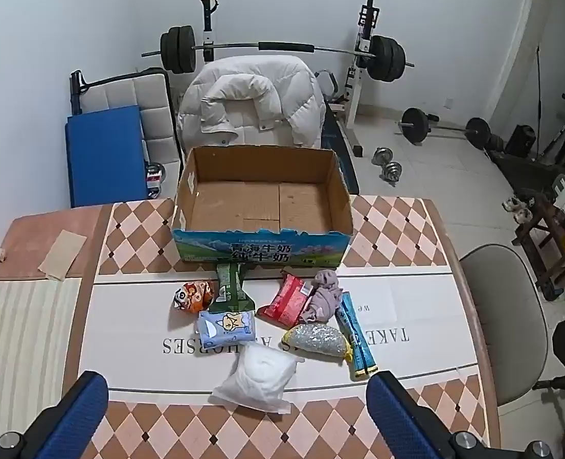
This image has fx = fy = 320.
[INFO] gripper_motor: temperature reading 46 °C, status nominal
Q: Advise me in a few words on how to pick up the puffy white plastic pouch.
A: Grip it gently around the middle.
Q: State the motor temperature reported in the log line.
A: 46 °C
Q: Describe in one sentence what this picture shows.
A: An open cardboard box and a group of small packets sit on a table with a diamond-patterned cover, with a padded white jacket on a chair and barbells behind it.
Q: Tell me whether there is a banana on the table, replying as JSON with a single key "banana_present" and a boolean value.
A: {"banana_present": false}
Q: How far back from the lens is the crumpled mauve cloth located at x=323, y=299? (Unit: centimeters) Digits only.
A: 54.9
